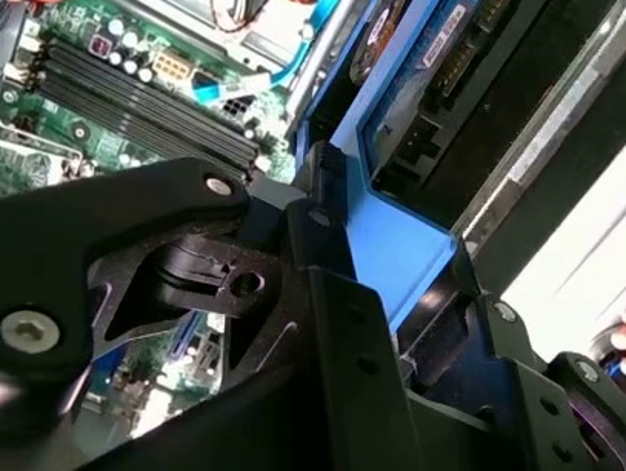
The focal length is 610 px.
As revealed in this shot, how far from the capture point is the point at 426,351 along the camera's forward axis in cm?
13.2

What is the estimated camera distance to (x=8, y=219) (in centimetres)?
8.1

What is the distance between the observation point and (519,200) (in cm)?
21.1

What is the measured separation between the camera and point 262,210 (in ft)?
0.39

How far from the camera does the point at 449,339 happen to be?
0.13 metres

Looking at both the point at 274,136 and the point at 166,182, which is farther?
the point at 274,136

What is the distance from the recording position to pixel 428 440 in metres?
0.08

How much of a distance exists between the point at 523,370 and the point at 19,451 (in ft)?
0.25

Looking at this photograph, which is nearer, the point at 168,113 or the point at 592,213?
the point at 168,113

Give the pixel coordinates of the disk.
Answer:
[463, 30]

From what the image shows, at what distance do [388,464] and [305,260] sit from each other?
0.04 meters

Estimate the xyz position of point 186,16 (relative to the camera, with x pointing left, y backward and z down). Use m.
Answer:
(0.071, -0.348, -0.124)

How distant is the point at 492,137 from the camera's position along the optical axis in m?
0.14

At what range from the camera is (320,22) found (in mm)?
277

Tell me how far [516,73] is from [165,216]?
0.293 ft

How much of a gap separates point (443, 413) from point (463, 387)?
23 millimetres

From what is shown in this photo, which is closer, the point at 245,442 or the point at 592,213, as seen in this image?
the point at 245,442

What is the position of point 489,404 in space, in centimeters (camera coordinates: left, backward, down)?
(-3.0, -10.1, 2.8)
